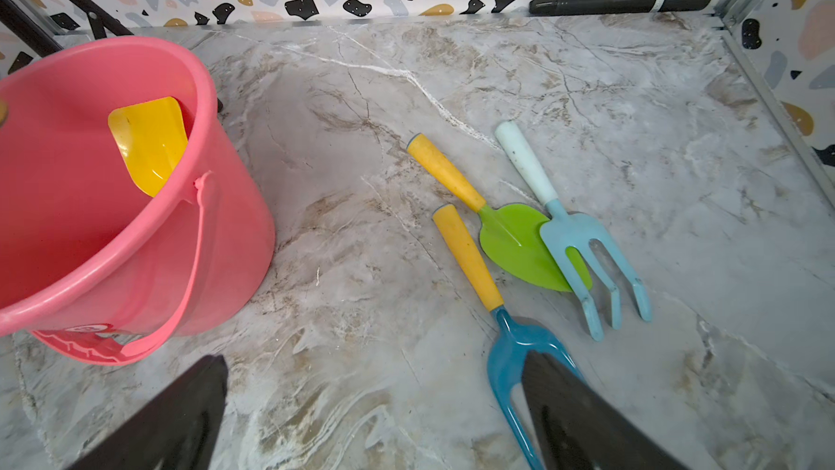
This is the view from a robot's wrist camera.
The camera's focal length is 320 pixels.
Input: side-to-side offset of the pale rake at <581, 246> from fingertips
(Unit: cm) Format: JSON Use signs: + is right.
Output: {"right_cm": 18.9}
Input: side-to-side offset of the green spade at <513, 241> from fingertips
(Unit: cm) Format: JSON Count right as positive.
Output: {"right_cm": 13.3}
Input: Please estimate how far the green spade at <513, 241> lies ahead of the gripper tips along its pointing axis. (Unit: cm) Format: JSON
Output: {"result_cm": 19.8}
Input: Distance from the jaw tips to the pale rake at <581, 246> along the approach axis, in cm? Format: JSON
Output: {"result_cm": 18.1}
